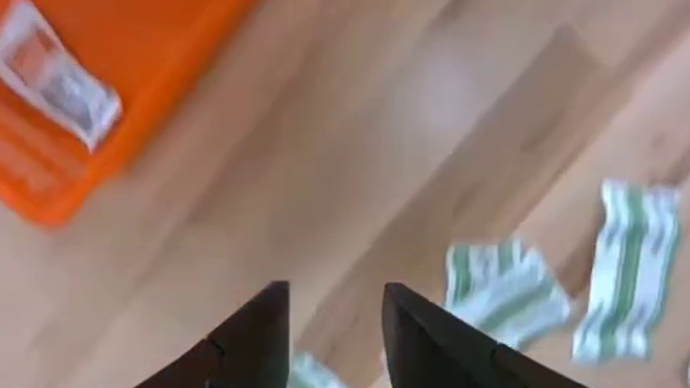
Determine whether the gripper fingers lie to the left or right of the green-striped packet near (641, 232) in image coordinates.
left
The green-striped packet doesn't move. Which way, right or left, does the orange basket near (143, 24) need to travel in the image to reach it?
right
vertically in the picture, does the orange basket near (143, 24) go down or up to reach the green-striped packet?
down
